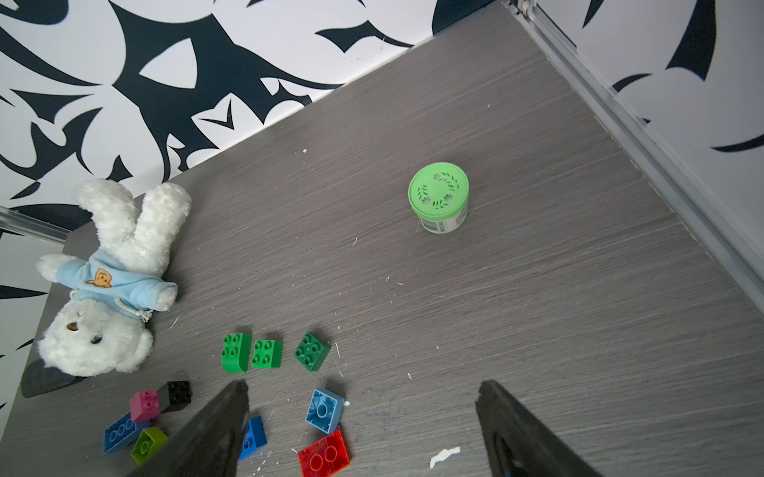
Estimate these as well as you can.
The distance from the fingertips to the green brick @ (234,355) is 33.8 cm.
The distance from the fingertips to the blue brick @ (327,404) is 24.0 cm.
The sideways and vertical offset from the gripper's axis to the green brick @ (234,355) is 18.3 cm to the left and 20.5 cm down.
